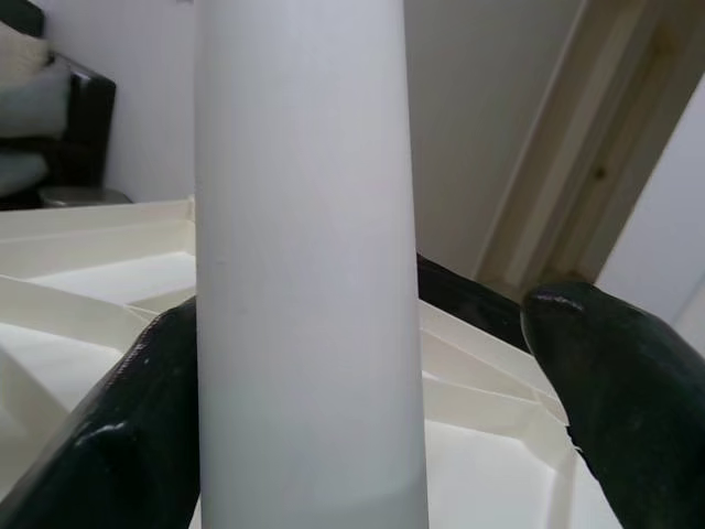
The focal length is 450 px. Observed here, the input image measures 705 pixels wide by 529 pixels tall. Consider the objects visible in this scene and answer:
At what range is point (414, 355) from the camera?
0.076 metres

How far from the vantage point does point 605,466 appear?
7.2 centimetres

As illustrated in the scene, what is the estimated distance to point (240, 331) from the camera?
0.064 metres

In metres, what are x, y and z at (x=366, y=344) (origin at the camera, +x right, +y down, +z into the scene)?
(0.002, 0.013, 0.066)

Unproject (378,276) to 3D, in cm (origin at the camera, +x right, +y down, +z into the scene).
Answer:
(0.4, 0.3, 6.8)

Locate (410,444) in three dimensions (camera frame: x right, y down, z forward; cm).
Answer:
(1.0, 3.0, 7.3)

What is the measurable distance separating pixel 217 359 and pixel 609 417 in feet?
0.200

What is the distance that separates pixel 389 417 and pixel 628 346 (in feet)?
0.126

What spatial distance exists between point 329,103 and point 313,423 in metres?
0.046

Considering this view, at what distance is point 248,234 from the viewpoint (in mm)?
64

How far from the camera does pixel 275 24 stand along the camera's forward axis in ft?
0.211

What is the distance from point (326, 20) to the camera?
0.216 feet

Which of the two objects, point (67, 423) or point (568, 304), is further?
point (568, 304)

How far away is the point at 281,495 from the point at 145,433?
0.020m

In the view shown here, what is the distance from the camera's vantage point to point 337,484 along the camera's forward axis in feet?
0.210

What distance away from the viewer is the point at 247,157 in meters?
0.064

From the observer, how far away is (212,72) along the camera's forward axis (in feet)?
0.225

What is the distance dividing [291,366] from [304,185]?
26mm

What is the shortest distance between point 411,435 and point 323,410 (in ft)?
0.061
